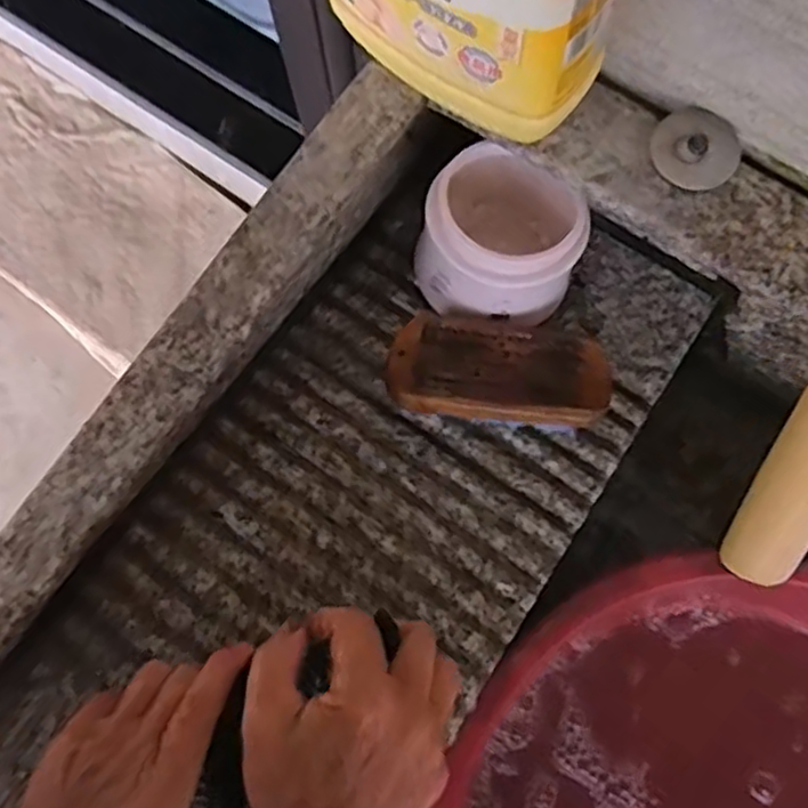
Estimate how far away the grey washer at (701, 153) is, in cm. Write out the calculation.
Edges: (648, 149), (741, 149)
True size across the line of sight ≈ 5.0 cm
Size in pixels = 741 - 648 = 93 px
Focal length ≈ 800 px
Depth = focal length · true size / size in pixels = 800 · 5.0 / 93 = 43.0 cm
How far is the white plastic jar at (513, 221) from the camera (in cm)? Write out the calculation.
Edges: (497, 143), (497, 317)
True size across the line of sight ≈ 10.6 cm
Size in pixels = 317 - 143 = 174 px
Depth = focal length · true size / size in pixels = 800 · 10.6 / 174 = 48.7 cm
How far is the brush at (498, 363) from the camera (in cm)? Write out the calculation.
Edges: (386, 356), (612, 387)
True size across the line of sight ≈ 13.6 cm
Size in pixels = √((612 - 386)² + (387 - 356)²) = 228 px
Depth = focal length · true size / size in pixels = 800 · 13.6 / 228 = 47.7 cm
